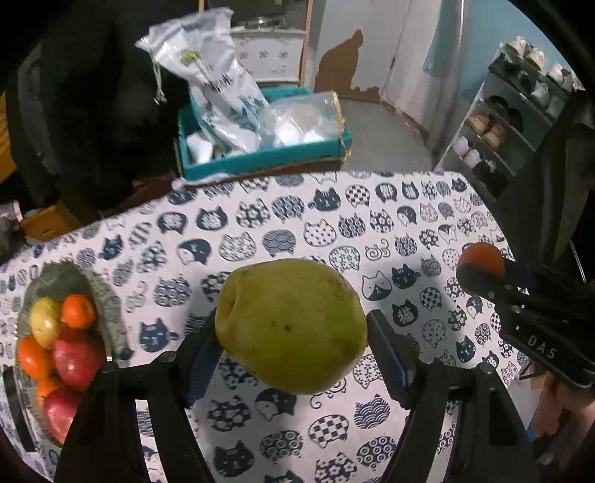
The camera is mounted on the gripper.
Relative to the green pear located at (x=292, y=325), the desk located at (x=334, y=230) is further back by 21.9 centimeters.
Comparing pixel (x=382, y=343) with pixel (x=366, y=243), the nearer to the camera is pixel (x=382, y=343).
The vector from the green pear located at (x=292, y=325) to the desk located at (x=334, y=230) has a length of 23.1 centimeters.
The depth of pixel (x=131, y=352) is 17.4 centimeters.
